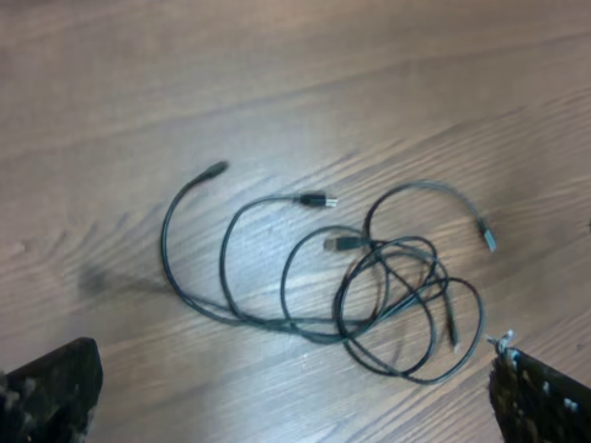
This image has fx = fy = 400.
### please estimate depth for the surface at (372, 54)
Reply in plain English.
The surface at (372, 54) is at a depth of 0.515 m.

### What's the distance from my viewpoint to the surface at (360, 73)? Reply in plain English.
From the viewpoint of this photo, the surface at (360, 73) is 0.507 m away.

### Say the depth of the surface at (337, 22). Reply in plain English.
The surface at (337, 22) lies at roughly 0.513 m from the camera.

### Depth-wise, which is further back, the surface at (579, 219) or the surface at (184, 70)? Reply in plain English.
Between the surface at (184, 70) and the surface at (579, 219), the one that lies farther from the camera is the surface at (579, 219).

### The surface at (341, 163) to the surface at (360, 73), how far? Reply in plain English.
The segment joining the surface at (341, 163) and the surface at (360, 73) has a length of 0.124 m.

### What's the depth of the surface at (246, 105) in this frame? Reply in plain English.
From the viewpoint of this photo, the surface at (246, 105) is 0.470 m away.

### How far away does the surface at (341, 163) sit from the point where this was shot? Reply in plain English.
Seen from the camera, the surface at (341, 163) lies at a depth of 0.481 m.

